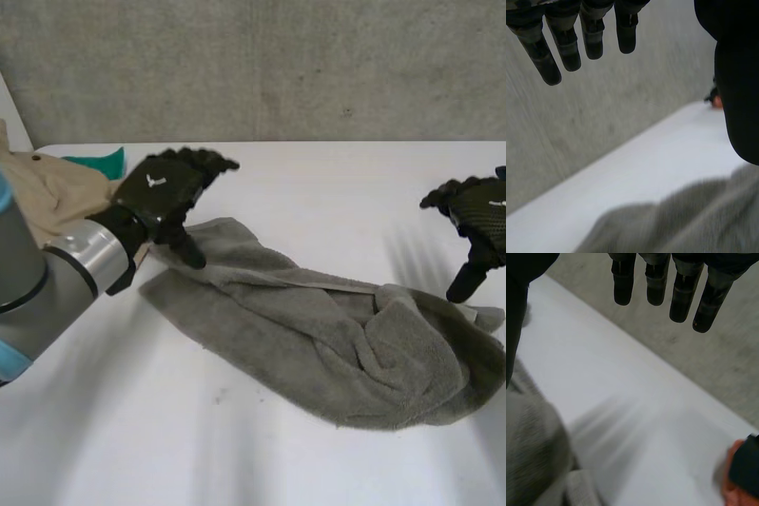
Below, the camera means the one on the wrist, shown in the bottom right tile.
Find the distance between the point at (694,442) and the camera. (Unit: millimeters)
397

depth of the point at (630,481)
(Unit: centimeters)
25.5

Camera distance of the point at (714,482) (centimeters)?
33.6

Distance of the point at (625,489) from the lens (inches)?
9.6

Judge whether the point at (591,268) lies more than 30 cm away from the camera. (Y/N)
Y

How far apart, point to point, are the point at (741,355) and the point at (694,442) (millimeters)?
339

